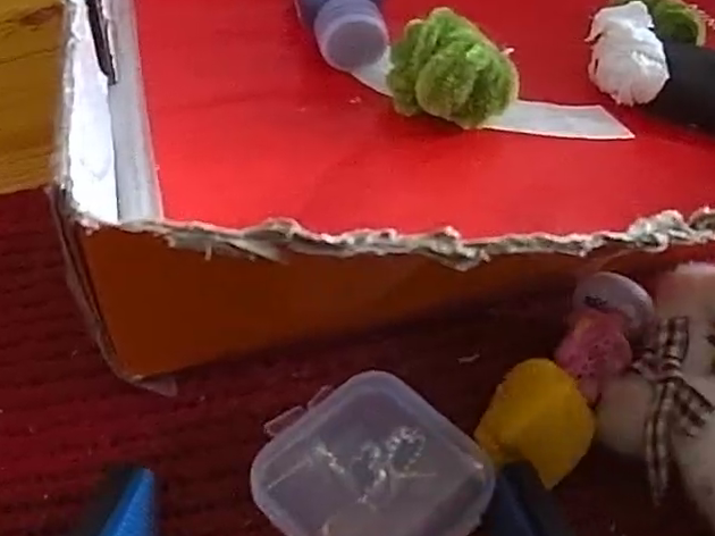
The width across the green pompom at x=448, y=67 works out to 0.036 m.
